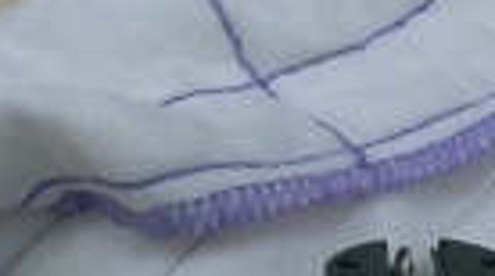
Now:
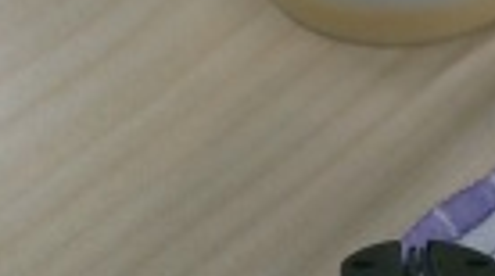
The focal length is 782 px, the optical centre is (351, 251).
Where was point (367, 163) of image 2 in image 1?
out of view
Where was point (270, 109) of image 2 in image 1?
out of view
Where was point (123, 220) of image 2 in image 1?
out of view
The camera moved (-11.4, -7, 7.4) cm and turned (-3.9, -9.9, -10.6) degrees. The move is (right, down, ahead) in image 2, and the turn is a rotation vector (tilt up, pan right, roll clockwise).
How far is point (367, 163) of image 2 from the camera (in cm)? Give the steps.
In image 1: out of view, so can't triangulate
Estimated depth: about 14.3 cm
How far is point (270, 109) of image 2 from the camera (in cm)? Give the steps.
In image 1: out of view, so can't triangulate
Estimated depth: about 15.2 cm
